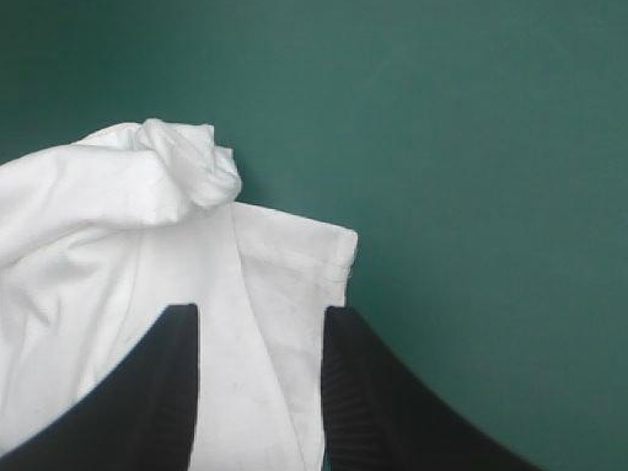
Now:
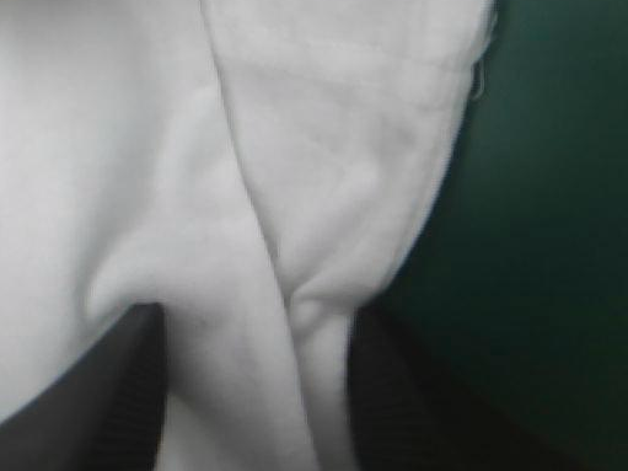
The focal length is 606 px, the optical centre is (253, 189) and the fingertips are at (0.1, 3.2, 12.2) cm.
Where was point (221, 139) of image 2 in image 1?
[241, 289]
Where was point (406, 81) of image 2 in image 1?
[327, 271]
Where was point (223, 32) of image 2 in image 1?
[243, 243]
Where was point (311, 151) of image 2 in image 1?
[280, 298]
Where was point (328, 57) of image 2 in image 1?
[291, 258]
